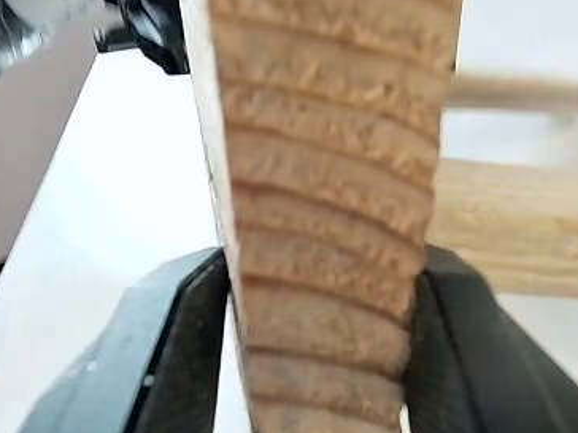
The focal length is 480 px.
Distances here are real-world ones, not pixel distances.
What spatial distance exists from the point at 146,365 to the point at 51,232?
40.1cm

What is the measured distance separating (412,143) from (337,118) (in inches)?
0.47

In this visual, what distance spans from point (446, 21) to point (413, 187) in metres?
0.024

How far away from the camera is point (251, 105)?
0.224 ft

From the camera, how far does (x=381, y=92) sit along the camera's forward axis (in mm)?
69

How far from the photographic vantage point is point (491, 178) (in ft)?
0.542

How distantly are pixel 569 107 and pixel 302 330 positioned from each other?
0.926 ft

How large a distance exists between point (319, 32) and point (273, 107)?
0.012m

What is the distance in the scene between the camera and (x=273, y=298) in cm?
7.6

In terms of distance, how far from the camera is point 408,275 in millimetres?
76

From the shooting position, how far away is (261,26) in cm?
6.5

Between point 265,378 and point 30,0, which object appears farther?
point 30,0

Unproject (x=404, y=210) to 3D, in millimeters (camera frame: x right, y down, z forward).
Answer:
(18, -1, 73)

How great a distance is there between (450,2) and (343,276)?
43mm

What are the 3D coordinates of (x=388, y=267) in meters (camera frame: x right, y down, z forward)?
(0.016, 0.008, 0.076)

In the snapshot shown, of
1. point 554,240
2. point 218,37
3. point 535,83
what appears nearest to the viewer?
point 218,37

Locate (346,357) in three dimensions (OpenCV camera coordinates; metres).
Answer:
(0.010, 0.024, 0.081)

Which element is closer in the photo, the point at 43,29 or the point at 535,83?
the point at 535,83

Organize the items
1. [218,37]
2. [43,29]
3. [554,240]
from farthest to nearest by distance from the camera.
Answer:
[43,29] → [554,240] → [218,37]

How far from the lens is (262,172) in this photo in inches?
2.79

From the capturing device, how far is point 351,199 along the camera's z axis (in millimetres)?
72

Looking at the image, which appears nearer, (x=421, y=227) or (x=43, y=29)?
(x=421, y=227)

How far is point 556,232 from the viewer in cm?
14.5
